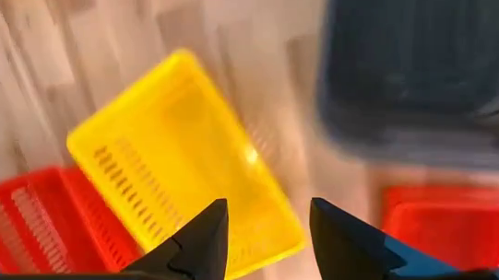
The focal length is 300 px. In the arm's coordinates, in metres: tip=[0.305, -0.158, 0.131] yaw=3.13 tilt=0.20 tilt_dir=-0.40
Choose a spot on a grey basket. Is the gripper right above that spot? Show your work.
Grey basket: at (422, 77)
Going straight down, the gripper lands at: (286, 136)
Gap right in the image ≈ 0.093 m
Gap up in the image ≈ 0.048 m
Image right, in the arm's axes = (cos(yaw), sin(yaw)) = (cos(3.13), sin(3.13)) = (-1.000, 0.012)
Image up, in the arm's axes = (-sin(yaw), cos(yaw)) = (-0.012, -1.000)
Move = gap right * image right + gap up * image up = 0.093 * (-1.000, 0.012) + 0.048 * (-0.012, -1.000) = (-0.094, -0.047) m
Goal = tip + move = (0.305, -0.158) + (-0.094, -0.047) = (0.211, -0.205) m
Length of the move = sqrt((-0.094)^2 + (-0.047)^2) = 0.105 m
Lined up (within 0.02 m)? 0.105 >= 0.02, so no
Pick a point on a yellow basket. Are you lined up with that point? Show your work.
Yellow basket: at (187, 191)
Going straight down, the gripper lands at: (286, 136)
Gap right in the image ≈ -0.085 m
Gap up in the image ≈ -0.054 m
Image right, in the arm's axes = (cos(yaw), sin(yaw)) = (cos(3.13), sin(3.13)) = (-1.000, 0.012)
Image up, in the arm's axes = (-sin(yaw), cos(yaw)) = (-0.012, -1.000)
Move = gap right * image right + gap up * image up = -0.085 * (-1.000, 0.012) + (-0.054) * (-0.012, -1.000) = (0.086, 0.053) m
Goal = tip + move = (0.305, -0.158) + (0.086, 0.053) = (0.391, -0.105) m
Length of the move = sqrt(0.086^2 + 0.053^2) = 0.101 m
Lined up (within 0.02 m)? 0.101 >= 0.02, so no
